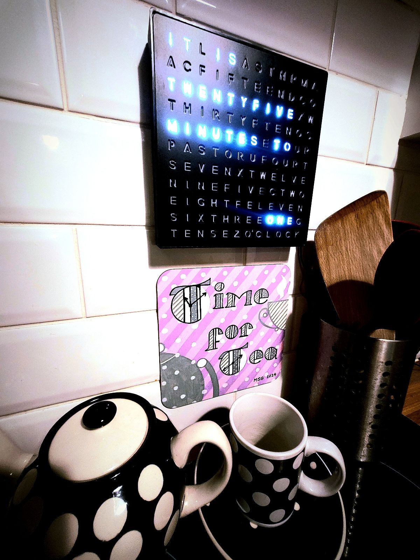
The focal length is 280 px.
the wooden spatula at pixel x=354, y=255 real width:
6.7 cm
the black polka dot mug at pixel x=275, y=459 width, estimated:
8.9 cm
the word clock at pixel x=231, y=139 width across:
18.8 cm
